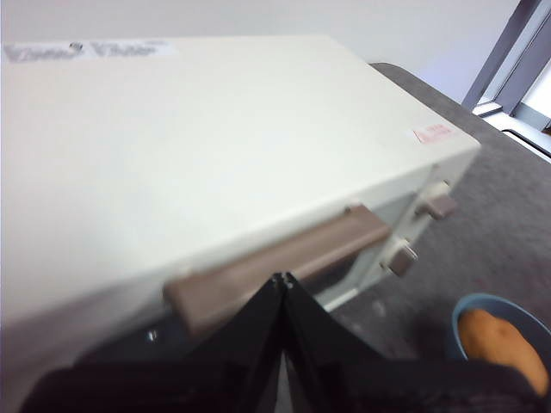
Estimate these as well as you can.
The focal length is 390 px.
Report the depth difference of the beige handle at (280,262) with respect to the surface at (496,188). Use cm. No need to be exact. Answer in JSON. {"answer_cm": -50}
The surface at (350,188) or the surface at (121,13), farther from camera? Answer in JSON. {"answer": "surface at (121,13)"}
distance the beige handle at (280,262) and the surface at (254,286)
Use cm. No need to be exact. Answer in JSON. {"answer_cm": 2}
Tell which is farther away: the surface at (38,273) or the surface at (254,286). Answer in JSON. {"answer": "surface at (254,286)"}
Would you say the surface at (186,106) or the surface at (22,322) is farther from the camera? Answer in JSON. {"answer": "surface at (186,106)"}
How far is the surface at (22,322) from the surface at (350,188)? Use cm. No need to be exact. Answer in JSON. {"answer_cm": 18}
